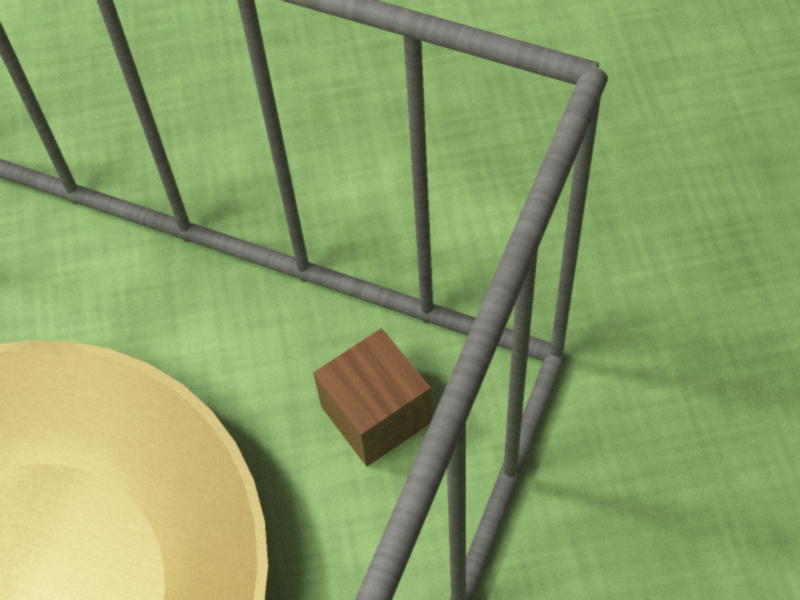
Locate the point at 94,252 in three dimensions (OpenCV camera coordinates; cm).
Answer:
(-11.0, -1.7, 46.1)

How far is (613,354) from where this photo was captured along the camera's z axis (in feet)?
1.42

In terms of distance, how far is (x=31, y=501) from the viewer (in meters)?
0.41

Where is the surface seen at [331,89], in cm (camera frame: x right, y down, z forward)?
(-2.6, -8.1, 49.3)

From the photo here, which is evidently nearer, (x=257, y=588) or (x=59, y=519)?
(x=257, y=588)

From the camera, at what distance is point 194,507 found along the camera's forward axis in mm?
399

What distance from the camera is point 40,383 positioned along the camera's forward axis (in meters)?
0.42

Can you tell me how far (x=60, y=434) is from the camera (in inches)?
16.44

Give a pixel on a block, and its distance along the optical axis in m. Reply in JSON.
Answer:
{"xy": [374, 396], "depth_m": 0.399}

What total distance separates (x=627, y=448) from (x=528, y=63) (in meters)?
0.16

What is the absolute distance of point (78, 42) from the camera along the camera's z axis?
1.673ft

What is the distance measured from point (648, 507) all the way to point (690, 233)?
10.4 centimetres

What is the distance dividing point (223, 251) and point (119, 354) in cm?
6.0

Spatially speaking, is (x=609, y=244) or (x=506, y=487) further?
(x=609, y=244)

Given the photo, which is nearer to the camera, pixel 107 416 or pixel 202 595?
pixel 202 595

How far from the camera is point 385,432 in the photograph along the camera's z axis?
40.4 centimetres

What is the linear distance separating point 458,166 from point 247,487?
151 millimetres

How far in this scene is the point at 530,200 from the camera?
0.28 m
